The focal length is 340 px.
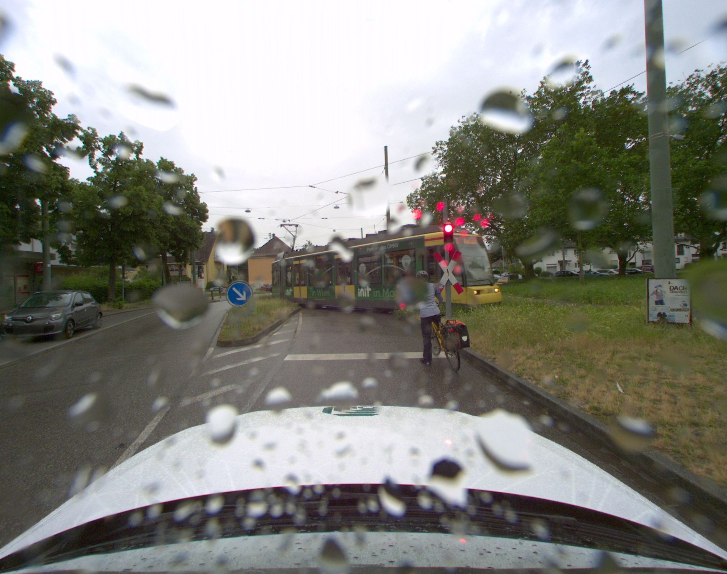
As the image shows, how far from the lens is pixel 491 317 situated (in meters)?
7.48

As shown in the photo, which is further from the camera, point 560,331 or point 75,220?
point 75,220

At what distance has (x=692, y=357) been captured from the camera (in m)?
5.47

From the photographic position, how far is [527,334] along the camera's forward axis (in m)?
6.96

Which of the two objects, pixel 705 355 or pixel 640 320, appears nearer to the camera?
pixel 705 355

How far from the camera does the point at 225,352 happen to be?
27.3 feet

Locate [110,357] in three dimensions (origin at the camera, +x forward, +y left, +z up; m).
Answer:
(7.34, 5.65, -1.56)

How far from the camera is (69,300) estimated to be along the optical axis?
10.4 meters

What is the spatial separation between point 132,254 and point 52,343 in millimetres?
13842

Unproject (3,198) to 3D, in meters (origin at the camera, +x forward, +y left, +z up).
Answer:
(13.31, 15.06, 3.66)

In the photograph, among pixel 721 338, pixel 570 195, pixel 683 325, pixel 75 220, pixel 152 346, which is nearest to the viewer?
pixel 721 338

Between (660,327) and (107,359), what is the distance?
11356 mm

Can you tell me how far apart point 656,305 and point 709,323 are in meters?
1.03

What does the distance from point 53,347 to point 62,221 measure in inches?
647

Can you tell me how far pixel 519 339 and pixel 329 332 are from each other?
473 cm

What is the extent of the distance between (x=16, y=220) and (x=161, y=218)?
341 inches

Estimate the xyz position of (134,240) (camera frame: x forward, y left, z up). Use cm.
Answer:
(2089, 1465, 296)

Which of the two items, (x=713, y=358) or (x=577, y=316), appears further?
(x=577, y=316)

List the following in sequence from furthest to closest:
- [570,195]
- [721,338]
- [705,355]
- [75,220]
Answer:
[75,220] > [570,195] > [721,338] > [705,355]

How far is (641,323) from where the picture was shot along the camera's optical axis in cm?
691

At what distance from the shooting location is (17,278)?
20.9 meters

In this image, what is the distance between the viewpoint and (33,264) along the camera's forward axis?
71.5 feet

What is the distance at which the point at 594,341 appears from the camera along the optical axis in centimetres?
637
